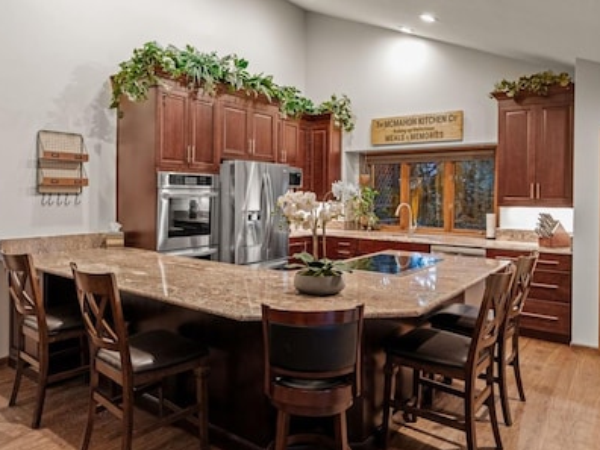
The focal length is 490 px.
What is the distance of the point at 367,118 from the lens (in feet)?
21.1

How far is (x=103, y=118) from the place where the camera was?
180 inches

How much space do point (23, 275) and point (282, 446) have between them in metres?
2.01

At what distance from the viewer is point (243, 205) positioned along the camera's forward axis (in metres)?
4.91

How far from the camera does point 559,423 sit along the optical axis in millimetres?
3173

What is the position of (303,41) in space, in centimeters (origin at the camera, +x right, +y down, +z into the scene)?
(5, -269, 705)

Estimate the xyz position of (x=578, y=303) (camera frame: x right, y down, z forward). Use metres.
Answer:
(2.58, 0.72, 4.69)

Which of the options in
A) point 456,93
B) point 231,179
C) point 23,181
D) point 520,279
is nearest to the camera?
point 520,279

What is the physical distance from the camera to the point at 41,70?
161 inches

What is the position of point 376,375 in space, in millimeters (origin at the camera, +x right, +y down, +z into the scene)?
(413, 811, 2728)

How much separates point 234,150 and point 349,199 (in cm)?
277

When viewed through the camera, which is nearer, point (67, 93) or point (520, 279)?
point (520, 279)

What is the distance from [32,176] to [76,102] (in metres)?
0.80

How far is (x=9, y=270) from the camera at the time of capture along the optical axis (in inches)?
125

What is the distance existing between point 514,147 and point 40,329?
182 inches

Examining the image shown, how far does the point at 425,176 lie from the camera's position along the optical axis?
6.34 metres

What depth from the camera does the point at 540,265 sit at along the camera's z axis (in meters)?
4.85

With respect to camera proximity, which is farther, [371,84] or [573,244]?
[371,84]

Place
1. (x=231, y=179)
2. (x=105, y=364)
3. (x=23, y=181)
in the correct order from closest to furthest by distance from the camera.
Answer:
(x=105, y=364)
(x=23, y=181)
(x=231, y=179)

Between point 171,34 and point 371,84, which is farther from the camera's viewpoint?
point 371,84

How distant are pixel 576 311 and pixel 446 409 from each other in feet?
7.01

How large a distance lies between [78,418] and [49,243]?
5.52ft

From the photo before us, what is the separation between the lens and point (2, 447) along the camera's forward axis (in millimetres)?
2763
